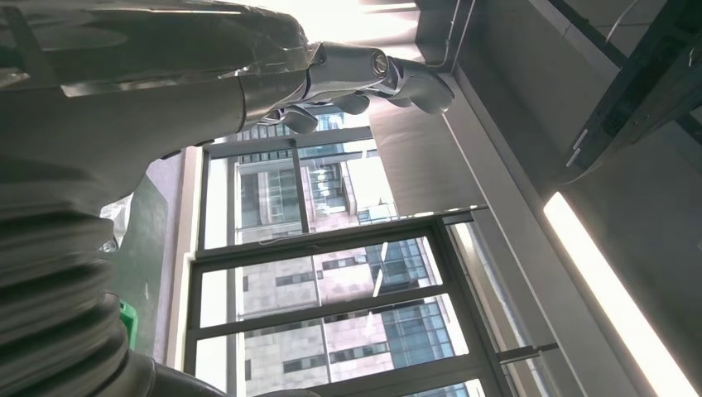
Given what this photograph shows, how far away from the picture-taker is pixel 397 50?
2.759 meters

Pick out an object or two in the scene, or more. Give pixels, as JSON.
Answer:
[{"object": "long ceiling light strip", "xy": [616, 293]}]

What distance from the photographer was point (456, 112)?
9.496 feet
